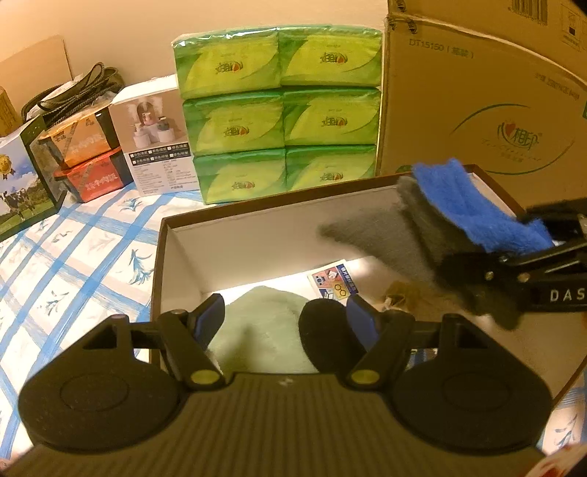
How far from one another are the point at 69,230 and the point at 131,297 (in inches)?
9.67

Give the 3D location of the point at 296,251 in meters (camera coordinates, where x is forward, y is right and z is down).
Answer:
(0.280, 0.012, 0.020)

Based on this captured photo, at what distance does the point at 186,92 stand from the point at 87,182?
0.298m

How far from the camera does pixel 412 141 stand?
33.0cm

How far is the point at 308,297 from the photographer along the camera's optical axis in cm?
28.8

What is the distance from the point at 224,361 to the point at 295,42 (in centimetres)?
34.0

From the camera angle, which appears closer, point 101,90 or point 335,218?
point 335,218

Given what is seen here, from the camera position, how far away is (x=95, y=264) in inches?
13.09

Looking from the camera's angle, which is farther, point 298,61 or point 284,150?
point 284,150

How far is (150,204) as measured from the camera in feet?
1.374

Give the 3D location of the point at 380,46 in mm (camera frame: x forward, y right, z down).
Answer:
(272, 121, -233)

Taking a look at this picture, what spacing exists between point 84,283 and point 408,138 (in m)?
0.495

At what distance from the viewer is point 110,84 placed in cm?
89.3

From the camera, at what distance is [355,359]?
19.0cm

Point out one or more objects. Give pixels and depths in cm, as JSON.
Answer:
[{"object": "open box", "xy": [256, 235], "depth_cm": 25.2}, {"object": "pale green soft cloth", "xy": [256, 330], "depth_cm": 20.8}, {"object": "big cardboard carton", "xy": [484, 109], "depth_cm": 25.1}, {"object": "small printed card", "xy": [332, 280], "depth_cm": 29.9}]

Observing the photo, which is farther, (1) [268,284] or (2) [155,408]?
(1) [268,284]

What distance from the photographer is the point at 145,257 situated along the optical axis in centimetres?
33.9

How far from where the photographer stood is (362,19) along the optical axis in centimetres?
61.4
